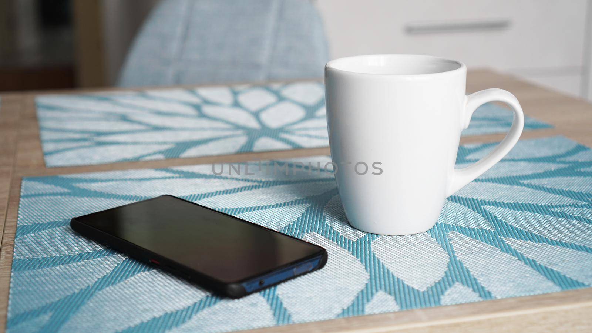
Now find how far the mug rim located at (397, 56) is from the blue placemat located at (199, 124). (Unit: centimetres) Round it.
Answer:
27 cm
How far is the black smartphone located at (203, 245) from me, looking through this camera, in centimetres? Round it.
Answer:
46 cm
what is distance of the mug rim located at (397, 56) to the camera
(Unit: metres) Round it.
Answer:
0.53 m
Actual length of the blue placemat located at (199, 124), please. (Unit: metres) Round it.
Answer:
0.44 m
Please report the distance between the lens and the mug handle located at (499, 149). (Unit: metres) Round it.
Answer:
0.50 m
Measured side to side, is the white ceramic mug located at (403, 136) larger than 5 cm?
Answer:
Yes
